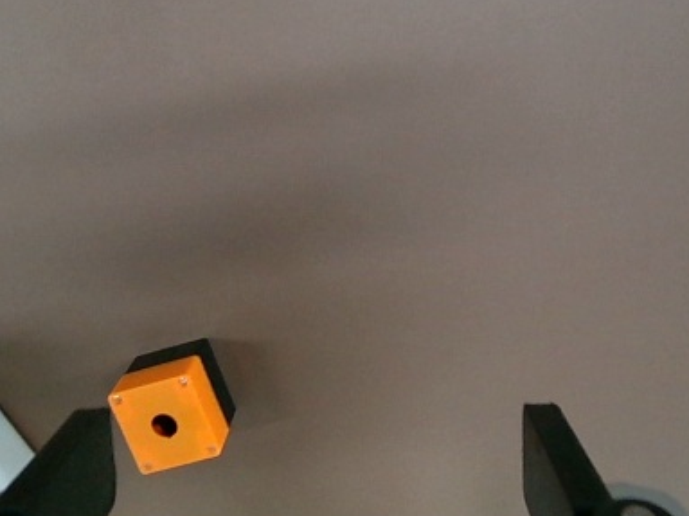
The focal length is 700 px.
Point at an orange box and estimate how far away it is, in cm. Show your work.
Location: (173, 409)
Edge pixels: (156, 353), (189, 463)
Span in the image = √((189 − 156)² + (463 − 353)²) = 115 px
True span ≈ 9.7 cm
Depth = focal length × true span / span in the image = 700 × 9.7 / 115 = 59.0 cm
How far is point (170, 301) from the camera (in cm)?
61.1
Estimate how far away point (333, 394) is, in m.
0.628
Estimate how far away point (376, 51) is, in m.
0.549
